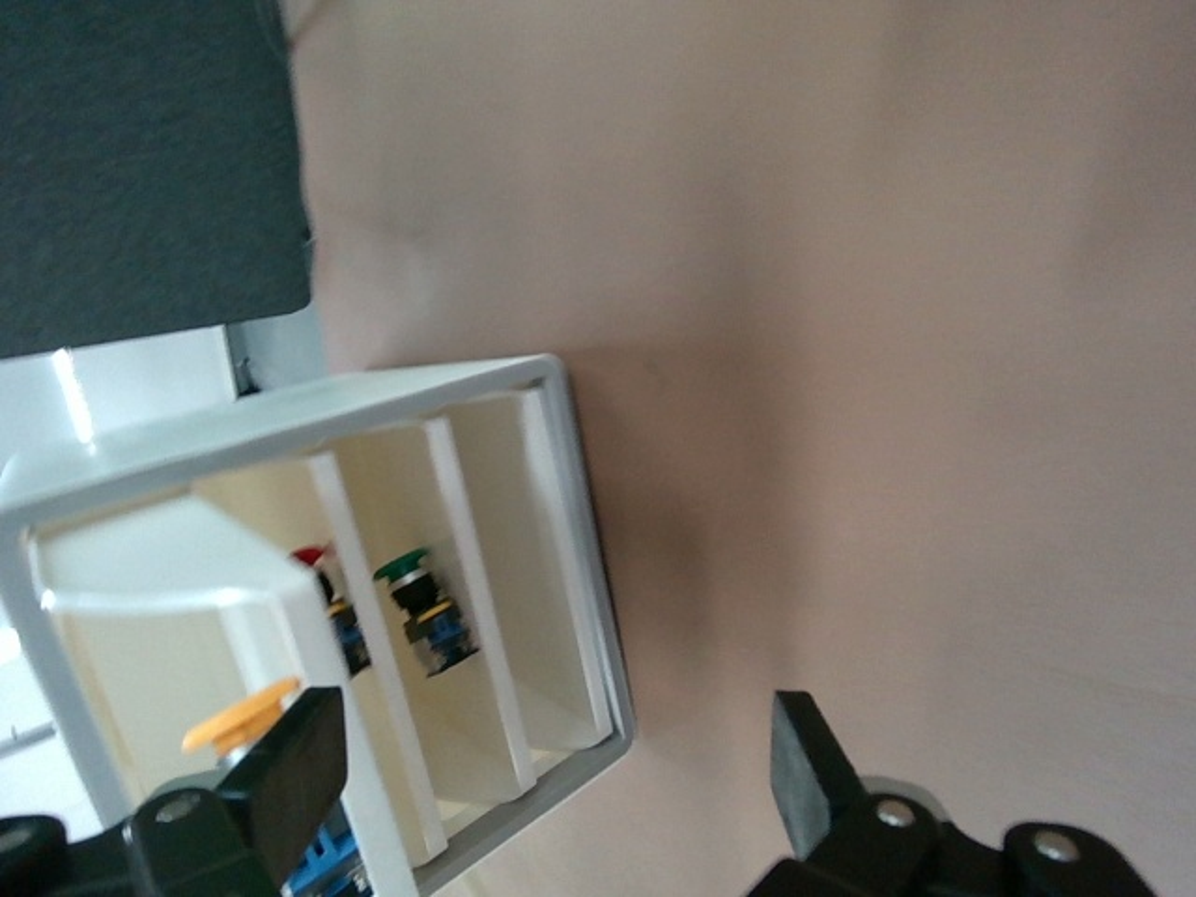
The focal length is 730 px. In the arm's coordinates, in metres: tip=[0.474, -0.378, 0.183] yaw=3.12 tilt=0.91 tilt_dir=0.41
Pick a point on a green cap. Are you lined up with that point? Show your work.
Green cap: pixel (404, 565)
Where the gripper would land if lowered straight down: (948, 480)
Offset right in the image ≈ -0.286 m
Offset up in the image ≈ -0.130 m
Image right, in the arm's axes = (cos(yaw), sin(yaw)) = (cos(3.12), sin(3.12)) = (-1.000, 0.022)
Image up, in the arm's axes = (-sin(yaw), cos(yaw)) = (-0.022, -1.000)
Move = offset right · image right + offset up · image up = -0.286 · (-1.000, 0.022) + (-0.130) · (-0.022, -1.000) = (0.289, 0.124) m
New position = tip + move = (0.474, -0.378) + (0.289, 0.124) = (0.763, -0.254) m
Length of the move = √(0.289² + 0.124²) = 0.314 m
Lined up (within 0.02 m)? 0.314 ≥ 0.02, so no
